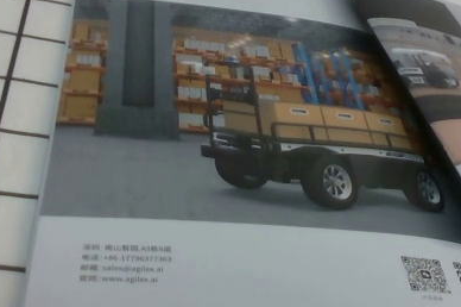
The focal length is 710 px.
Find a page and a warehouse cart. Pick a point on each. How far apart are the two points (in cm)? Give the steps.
Page: at (245, 192), depth ≈ 32.1 cm
Warehouse cart: at (269, 144), depth ≈ 35.0 cm
Gap across the image ≈ 2.5 cm
Depth gap = 35.0 − 32.1 = 2.9 cm
Total distance = √(gap across the image² + depth gap²) = √(2.5² + 2.9²) = 3.8 cm
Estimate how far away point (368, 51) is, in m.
0.444
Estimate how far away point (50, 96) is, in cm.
35.0
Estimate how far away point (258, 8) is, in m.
0.453
